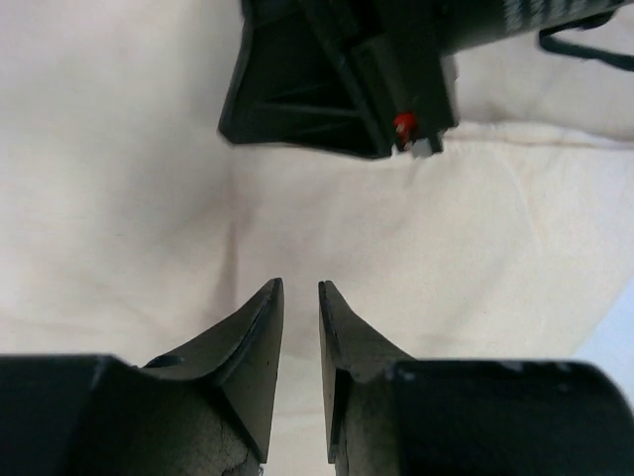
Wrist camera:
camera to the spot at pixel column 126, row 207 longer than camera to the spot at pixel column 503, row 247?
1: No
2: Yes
1
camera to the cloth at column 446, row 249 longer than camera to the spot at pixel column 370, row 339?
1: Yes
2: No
1
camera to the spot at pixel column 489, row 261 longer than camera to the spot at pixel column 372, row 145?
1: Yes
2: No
1
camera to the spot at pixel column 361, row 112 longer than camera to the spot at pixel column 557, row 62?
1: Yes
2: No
2
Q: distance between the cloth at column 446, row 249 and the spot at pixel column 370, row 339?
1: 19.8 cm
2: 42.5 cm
1
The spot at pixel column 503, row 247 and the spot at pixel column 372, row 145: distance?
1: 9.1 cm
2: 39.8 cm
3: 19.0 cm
3
